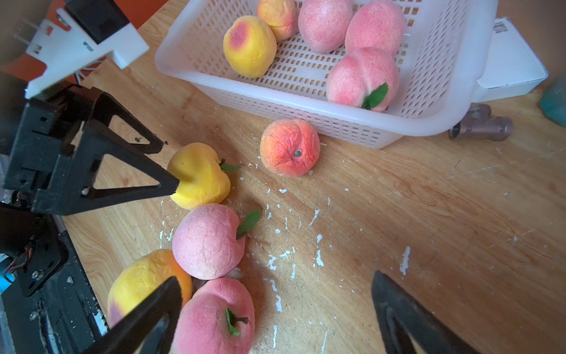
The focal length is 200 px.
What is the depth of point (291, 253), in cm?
23.8
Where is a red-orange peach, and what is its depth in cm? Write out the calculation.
Pixel: (289, 146)
Edge pixels: (260, 148), (319, 148)
Apparent span = 319 - 260 = 59 px
Physical span ≈ 7.0 cm
Depth = focal length * physical span / apparent span = 200 * 7.0 / 59 = 23.7 cm
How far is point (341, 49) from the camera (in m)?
0.325
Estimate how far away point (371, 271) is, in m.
0.213
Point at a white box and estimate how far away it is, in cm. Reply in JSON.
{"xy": [506, 78], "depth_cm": 23.4}
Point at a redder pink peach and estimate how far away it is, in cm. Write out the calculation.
Pixel: (366, 69)
Edge pixels: (331, 70), (398, 84)
Apparent span = sqrt((398 - 331)^2 + (84 - 70)^2) = 68 px
Physical span ≈ 7.3 cm
Depth = focal length * physical span / apparent span = 200 * 7.3 / 68 = 21.5 cm
